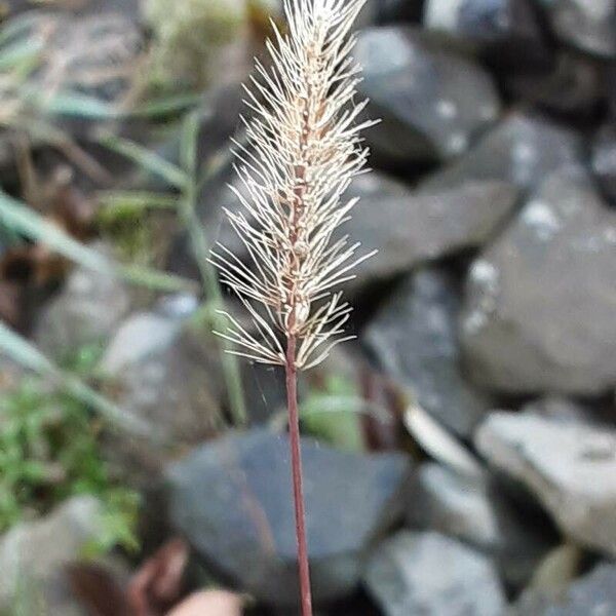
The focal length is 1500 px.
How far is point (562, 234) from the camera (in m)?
0.38
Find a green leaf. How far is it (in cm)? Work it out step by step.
Position in the image: (147, 160)
Edge pixels: (103, 136), (189, 183)
Size in pixels = √((189 − 103)² + (183 − 136)²) = 98 px
Real size ≈ 2.8 cm
Depth = focal length × real size ÷ size in pixels = 1500 × 2.8 ÷ 98 = 42.9 cm
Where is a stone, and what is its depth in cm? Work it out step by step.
Position in the image: (262, 511)
Edge pixels: (169, 505), (393, 515)
Size in pixels = √((393 − 169)² + (515 − 505)²) = 224 px
Real size ≈ 5.1 cm
Depth = focal length × real size ÷ size in pixels = 1500 × 5.1 ÷ 224 = 34.2 cm
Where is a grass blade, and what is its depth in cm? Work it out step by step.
Position in the image: (204, 264)
Edge pixels: (186, 119), (238, 424)
Size in pixels = √((238 − 186)² + (424 − 119)²) = 309 px
Real size ≈ 8.4 cm
Depth = focal length × real size ÷ size in pixels = 1500 × 8.4 ÷ 309 = 40.8 cm
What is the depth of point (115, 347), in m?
0.41
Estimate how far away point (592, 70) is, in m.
0.41
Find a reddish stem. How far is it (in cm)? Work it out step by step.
Position in the image: (297, 474)
Edge pixels: (289, 337), (307, 614)
Size in pixels = √((307 − 289)² + (614 − 337)²) = 278 px
Real size ≈ 4.0 cm
Depth = focal length × real size ÷ size in pixels = 1500 × 4.0 ÷ 278 = 21.6 cm
